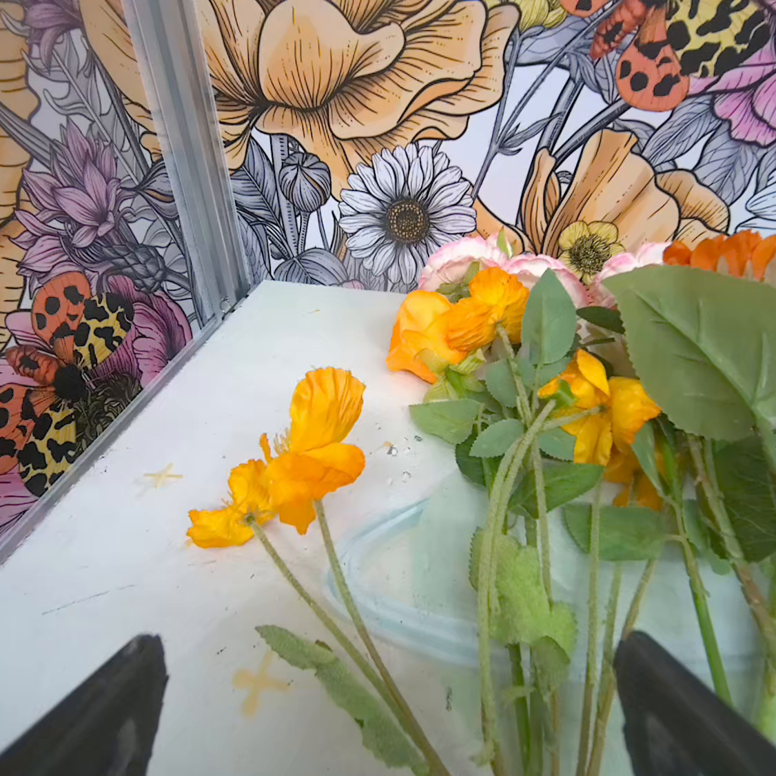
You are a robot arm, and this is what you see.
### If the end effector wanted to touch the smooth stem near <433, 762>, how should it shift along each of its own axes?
1.5cm to the right, 7.7cm down, 2.3cm forward

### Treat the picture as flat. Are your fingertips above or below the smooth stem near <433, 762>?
above

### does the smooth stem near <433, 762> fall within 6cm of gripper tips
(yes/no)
no

